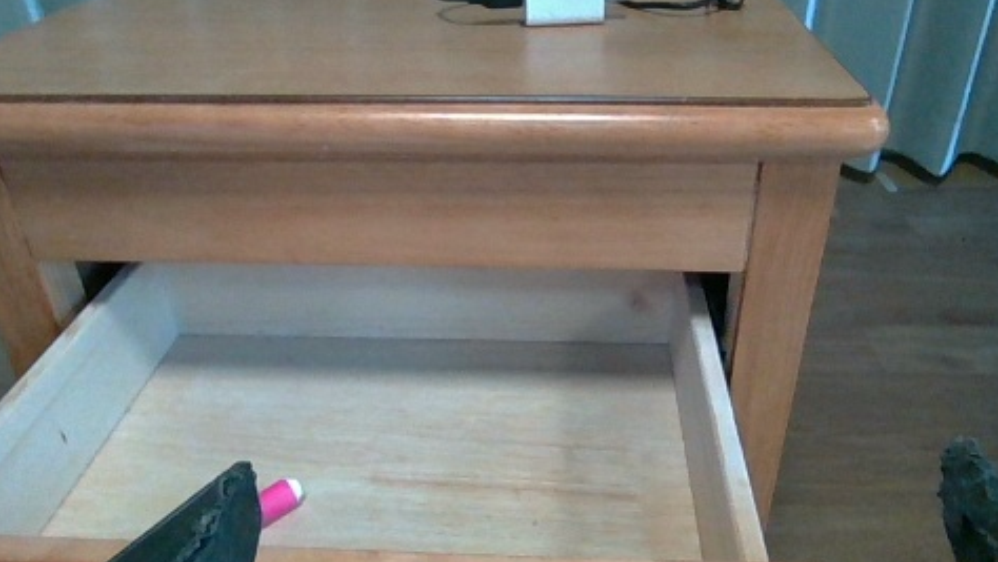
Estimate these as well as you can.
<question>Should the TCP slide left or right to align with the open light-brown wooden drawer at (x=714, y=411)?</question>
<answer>right</answer>
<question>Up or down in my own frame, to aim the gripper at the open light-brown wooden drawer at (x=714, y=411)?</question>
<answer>down</answer>
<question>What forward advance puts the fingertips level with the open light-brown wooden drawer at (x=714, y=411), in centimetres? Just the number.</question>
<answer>22.9</answer>
